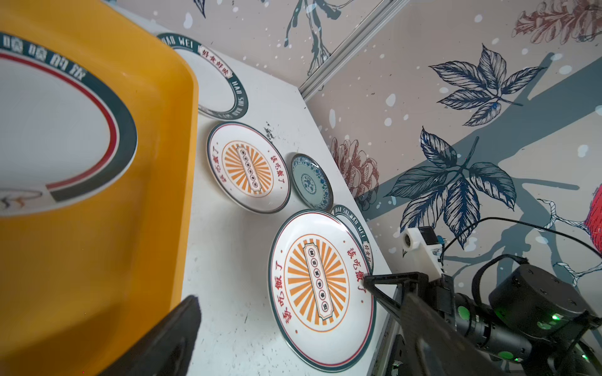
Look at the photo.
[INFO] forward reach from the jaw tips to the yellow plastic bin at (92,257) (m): 0.085
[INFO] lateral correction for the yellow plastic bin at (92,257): left
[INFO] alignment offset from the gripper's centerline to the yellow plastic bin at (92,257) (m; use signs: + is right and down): -0.187, 0.055
